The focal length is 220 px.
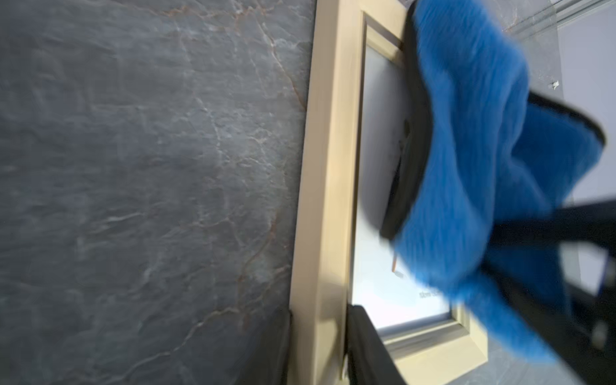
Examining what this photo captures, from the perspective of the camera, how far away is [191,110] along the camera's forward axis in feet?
0.27

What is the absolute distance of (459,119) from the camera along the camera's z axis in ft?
0.34

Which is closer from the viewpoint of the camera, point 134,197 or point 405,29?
point 134,197

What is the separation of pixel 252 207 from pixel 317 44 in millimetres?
78

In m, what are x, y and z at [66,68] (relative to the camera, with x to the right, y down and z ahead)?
(-0.073, -0.035, 0.067)

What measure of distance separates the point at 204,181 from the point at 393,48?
0.391ft

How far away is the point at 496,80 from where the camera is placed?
0.10 m

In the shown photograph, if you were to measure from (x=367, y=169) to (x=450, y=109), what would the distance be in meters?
0.04

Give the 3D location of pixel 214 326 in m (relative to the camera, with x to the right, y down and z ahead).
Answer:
(-0.034, 0.046, 0.082)

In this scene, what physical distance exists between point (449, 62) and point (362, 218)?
8.3cm

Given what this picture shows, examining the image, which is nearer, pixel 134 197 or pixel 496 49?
pixel 134 197

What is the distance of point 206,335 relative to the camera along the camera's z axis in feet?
0.26

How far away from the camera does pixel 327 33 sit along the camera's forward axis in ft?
0.34

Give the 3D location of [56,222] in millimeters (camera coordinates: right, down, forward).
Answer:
(-72, 8, 64)

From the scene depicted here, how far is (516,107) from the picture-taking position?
10.9cm

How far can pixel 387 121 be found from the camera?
0.413ft

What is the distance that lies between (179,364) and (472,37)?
0.580ft

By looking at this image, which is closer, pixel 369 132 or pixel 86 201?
pixel 86 201

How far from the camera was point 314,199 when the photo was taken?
91 millimetres

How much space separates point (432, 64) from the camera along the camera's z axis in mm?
109

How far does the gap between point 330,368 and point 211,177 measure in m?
0.08
